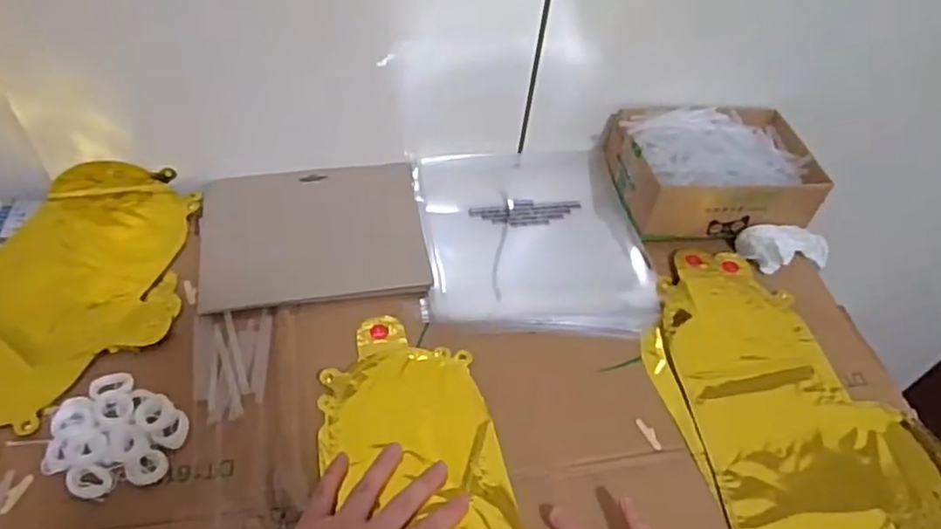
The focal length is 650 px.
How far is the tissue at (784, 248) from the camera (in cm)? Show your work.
Edges: (734, 249), (829, 249)
True size ≈ 9.2 cm
Apparent size = 829 − 734 = 95 px
Depth = focal length × true size / apparent size = 650 × 9.2 / 95 = 62.9 cm
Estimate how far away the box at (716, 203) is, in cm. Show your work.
Edges: (610, 176), (823, 169)
True size ≈ 21.4 cm
Apparent size = √((823 − 610)² + (176 − 169)²) = 213 px
Depth = focal length × true size / apparent size = 650 × 21.4 / 213 = 65.3 cm
